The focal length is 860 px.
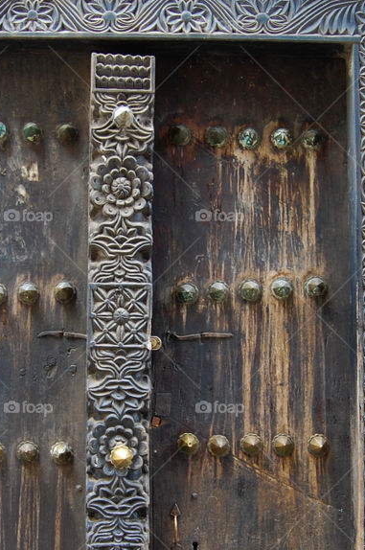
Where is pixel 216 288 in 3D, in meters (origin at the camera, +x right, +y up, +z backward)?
(0.10, -0.04, -2.58)

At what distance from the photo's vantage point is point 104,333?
7.82ft

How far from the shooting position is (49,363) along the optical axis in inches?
100

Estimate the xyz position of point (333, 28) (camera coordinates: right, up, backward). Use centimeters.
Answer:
(43, 70, -257)

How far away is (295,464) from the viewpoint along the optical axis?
2551 mm

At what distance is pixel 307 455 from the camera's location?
255 cm

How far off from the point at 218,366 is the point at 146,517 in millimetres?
514

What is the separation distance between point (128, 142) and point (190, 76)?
0.39 meters

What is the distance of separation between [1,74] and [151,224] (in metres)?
0.69

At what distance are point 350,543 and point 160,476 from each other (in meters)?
0.59

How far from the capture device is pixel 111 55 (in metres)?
2.50

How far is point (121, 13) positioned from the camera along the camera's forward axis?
2.53 metres

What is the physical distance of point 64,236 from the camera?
262 cm

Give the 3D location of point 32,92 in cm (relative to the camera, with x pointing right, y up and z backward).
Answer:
(-46, 56, -269)

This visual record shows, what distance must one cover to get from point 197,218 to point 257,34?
55 centimetres

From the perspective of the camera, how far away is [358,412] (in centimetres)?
243

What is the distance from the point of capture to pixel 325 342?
2605 millimetres

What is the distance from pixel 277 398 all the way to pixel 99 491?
24.2 inches
